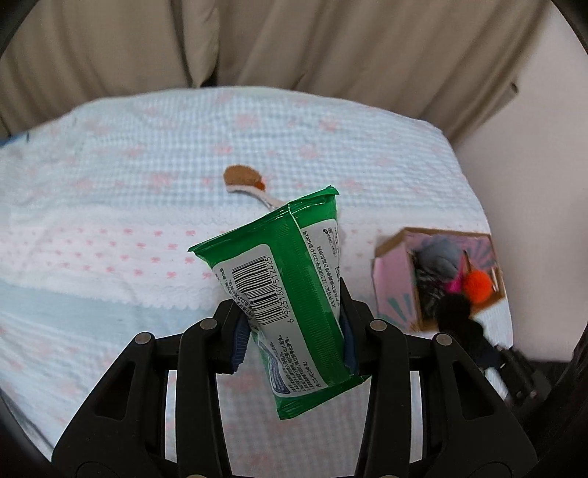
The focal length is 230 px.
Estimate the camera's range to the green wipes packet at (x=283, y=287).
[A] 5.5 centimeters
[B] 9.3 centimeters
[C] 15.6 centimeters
B
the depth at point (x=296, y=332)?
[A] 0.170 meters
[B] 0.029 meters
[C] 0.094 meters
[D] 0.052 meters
C
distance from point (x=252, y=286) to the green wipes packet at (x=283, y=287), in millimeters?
14 millimeters
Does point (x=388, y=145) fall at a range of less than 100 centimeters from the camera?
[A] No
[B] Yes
B
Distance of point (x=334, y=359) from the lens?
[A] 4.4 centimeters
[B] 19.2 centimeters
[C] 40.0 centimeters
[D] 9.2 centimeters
D
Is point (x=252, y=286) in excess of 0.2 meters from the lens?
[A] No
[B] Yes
A
